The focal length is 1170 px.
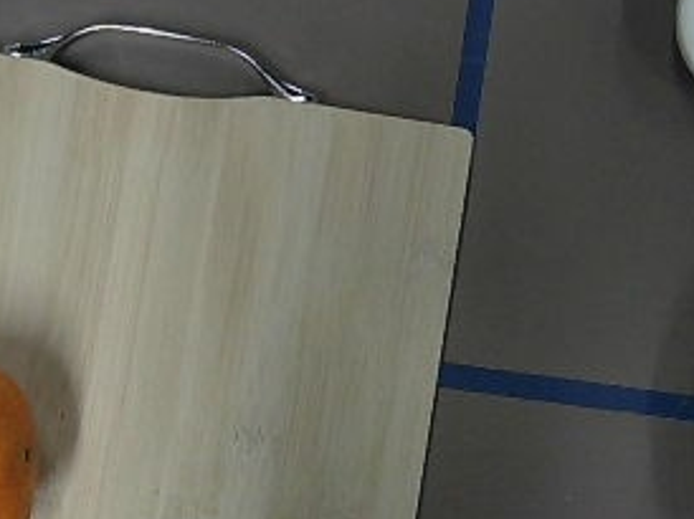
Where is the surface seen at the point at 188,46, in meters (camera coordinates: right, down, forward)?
(-0.060, -0.081, 0.443)

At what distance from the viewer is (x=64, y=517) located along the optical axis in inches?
17.36

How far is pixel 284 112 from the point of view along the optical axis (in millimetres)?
441

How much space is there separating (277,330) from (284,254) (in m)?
0.029

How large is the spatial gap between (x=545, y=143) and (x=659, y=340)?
9.0 centimetres

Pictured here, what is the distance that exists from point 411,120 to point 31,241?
150 millimetres

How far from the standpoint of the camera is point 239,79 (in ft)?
1.460

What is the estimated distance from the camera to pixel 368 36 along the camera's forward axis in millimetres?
448

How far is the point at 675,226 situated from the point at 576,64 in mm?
74

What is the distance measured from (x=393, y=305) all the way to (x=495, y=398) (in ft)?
0.182

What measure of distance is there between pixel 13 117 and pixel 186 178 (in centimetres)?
6.8

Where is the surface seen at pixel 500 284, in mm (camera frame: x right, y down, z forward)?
(59, 10, 458)

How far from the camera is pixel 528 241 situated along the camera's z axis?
0.458 m

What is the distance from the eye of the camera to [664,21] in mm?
457

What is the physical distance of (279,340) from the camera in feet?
1.459

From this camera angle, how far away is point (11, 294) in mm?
435

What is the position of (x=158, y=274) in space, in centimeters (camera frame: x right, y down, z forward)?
(-7.1, 0.6, 43.9)

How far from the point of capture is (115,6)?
44.0 centimetres
